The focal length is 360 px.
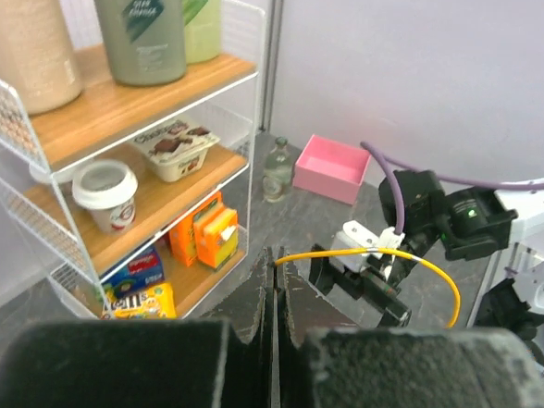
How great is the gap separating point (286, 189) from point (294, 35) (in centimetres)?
40.5

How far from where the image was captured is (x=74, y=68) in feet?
1.23

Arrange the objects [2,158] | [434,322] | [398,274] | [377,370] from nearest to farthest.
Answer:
[377,370] < [398,274] < [2,158] < [434,322]

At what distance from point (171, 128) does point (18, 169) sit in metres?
0.23

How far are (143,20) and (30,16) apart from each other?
98 mm

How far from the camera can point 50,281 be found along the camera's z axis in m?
0.63

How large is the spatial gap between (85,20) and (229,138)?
58.8 centimetres

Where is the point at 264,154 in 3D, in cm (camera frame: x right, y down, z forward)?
(-2.2, -14.0, 104.0)

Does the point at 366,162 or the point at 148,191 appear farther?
the point at 366,162

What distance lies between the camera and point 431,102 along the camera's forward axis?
825 mm

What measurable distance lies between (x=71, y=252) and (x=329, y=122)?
762 mm

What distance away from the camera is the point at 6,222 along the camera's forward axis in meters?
0.59

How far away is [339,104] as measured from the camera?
970 millimetres

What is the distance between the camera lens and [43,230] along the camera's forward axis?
45.6cm

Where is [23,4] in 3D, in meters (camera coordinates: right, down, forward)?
(-0.206, -0.166, 0.306)

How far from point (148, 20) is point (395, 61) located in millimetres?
627

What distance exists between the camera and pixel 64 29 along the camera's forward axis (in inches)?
13.85

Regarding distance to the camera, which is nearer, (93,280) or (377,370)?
(377,370)

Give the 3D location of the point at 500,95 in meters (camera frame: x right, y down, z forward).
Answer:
(0.472, -0.224, 0.737)

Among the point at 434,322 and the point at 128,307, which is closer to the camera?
the point at 128,307

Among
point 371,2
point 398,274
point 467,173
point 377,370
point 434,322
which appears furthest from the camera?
point 467,173

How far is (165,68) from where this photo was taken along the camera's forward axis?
413 mm

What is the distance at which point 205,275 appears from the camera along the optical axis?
71.5cm
